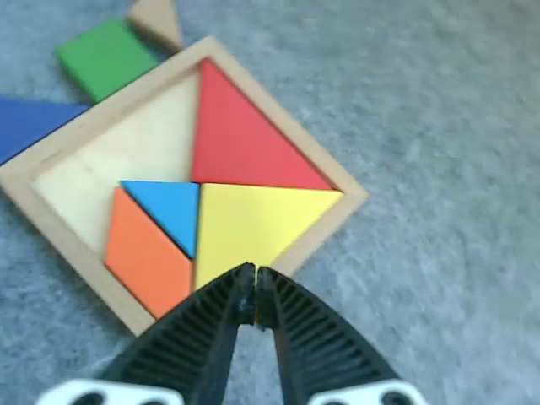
1. Measure the straight-line distance from pixel (306, 232) to pixel (375, 324). (in cm) Roughly is fine.
5 cm
2. Distance of pixel (210, 91) relative to pixel (260, 38)? (in cm) Roughly is fine.
5 cm
3. How far is pixel (86, 241) from pixel (66, 102)? (in cm) Roughly is fine.
7 cm
4. Is pixel (66, 102) farther from the camera than pixel (260, 38), or is it the other way around?
Pixel (260, 38)
5. Has pixel (306, 232) got more than 30 cm of space between it and the camera? (yes/no)
No
6. From where this photo was taken, how far away is pixel (23, 26)? (in cm) Roughly is fine.
19 cm
7. What distance separates pixel (86, 241) from the camera? (in cm) Roughly is fine.
16 cm
8. Depth to pixel (210, 91), please. (in cm) Roughly is fine.
19 cm
